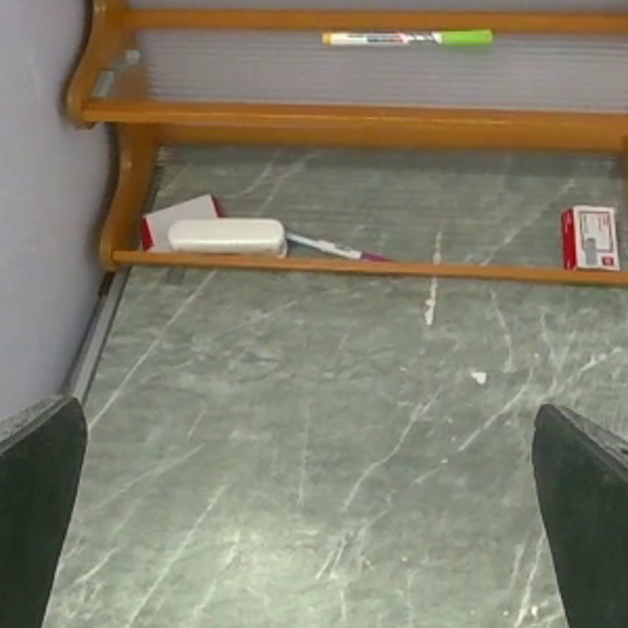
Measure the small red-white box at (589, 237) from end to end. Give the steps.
Real size ~ 4.5 cm
Opposite edges: (564, 237), (616, 237)
Size in the image = 616 - 564 = 52 px
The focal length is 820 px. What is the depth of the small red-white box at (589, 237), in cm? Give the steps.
Depth = focal length * real size / size in the image = 820 * 4.5 / 52 = 71.0 cm
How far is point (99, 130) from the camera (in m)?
0.75
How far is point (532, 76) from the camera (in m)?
0.73
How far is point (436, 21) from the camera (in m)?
0.70
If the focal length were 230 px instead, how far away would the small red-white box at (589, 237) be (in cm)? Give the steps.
Depth = focal length * real size / size in the image = 230 * 4.5 / 52 = 19.9 cm
